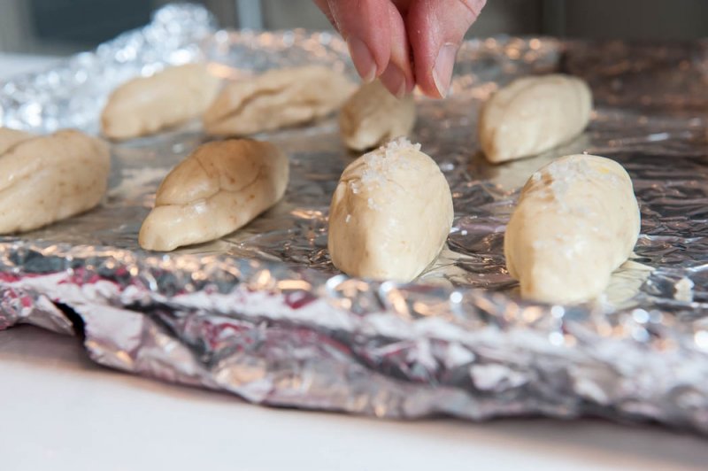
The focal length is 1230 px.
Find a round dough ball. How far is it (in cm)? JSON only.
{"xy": [389, 214], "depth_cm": 32.0}
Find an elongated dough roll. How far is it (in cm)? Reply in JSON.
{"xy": [572, 229], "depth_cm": 30.2}
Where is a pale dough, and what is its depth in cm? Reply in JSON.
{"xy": [215, 194], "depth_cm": 36.6}
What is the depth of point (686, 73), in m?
0.475
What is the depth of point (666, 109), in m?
0.461
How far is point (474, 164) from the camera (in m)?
0.416
